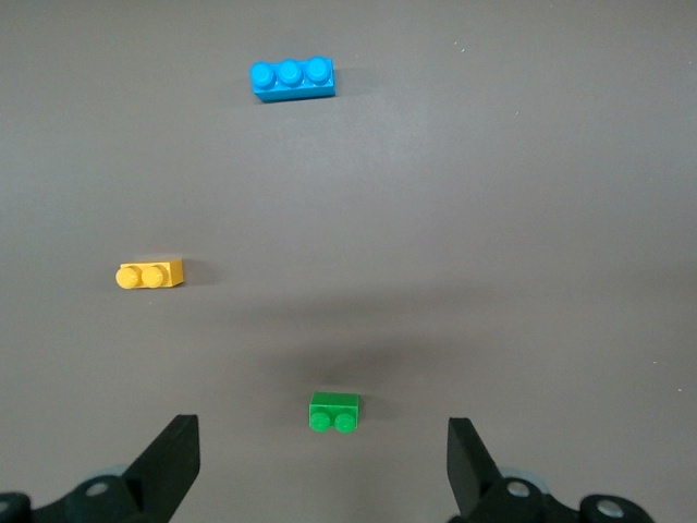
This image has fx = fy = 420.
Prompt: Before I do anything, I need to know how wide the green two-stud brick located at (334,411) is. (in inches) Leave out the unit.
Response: 2.5

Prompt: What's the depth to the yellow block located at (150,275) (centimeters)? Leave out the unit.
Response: 50.6

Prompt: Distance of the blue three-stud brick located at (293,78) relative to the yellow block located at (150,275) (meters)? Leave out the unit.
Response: 0.284

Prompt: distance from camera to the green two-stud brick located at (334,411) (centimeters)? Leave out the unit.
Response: 53.6

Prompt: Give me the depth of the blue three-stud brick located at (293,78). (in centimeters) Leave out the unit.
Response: 46.9

